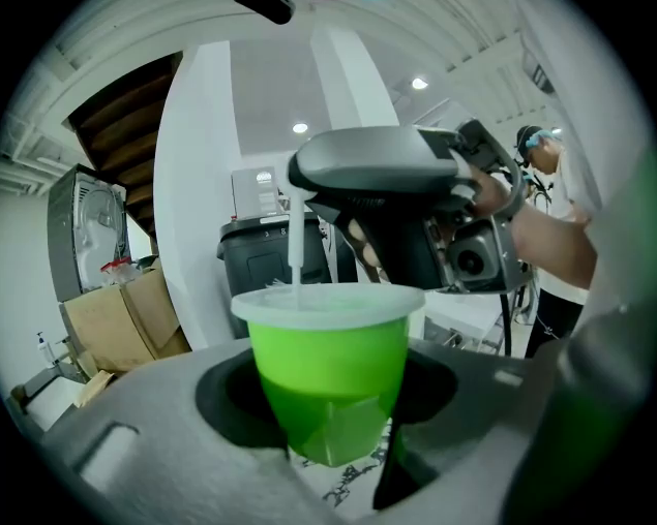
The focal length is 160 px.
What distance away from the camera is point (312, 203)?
79mm

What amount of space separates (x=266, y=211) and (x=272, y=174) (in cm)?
52.2

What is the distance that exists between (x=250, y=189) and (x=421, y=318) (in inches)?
84.27

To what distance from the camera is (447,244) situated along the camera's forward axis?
0.10 m

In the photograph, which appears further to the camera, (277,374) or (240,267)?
(240,267)

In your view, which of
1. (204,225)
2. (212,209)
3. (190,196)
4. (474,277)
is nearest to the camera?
(474,277)

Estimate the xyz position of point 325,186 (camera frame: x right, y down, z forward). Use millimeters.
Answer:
(-1, -33, 64)

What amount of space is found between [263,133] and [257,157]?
0.91m

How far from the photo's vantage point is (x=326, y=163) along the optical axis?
5.6 centimetres

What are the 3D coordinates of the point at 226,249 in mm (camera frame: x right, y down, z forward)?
(-479, -59, 656)

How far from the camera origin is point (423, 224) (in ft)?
0.32

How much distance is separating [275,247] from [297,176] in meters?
0.69

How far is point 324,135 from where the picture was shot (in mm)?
56

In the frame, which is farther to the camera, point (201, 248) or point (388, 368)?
point (201, 248)

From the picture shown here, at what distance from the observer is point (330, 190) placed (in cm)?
6.6

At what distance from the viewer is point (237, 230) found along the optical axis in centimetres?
62.3

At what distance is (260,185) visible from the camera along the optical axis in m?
1.79

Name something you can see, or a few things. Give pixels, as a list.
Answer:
- brush (297,245)
